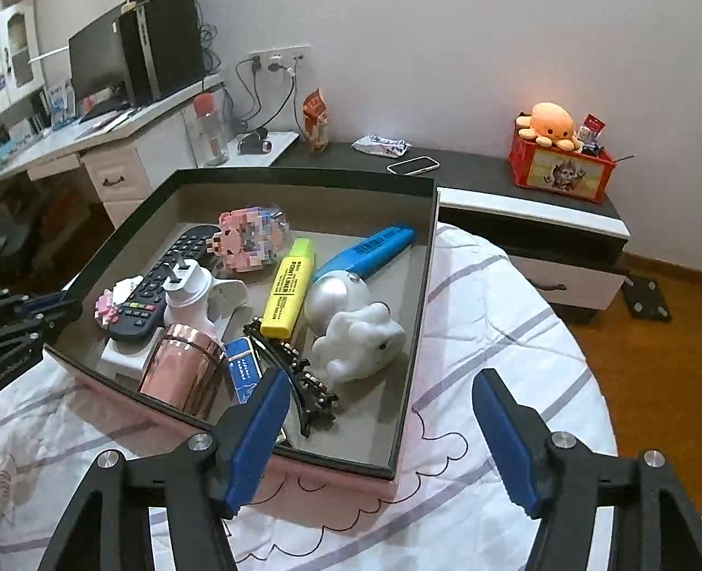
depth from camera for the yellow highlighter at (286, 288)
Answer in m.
Close to 0.240 m.
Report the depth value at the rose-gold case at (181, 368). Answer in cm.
18.1 cm from the camera.
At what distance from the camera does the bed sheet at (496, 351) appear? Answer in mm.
It's 216 mm away.
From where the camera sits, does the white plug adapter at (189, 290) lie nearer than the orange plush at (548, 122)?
Yep.
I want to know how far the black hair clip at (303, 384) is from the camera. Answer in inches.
Looks like 7.8 in.
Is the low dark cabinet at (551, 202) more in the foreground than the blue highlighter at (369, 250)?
Nope.
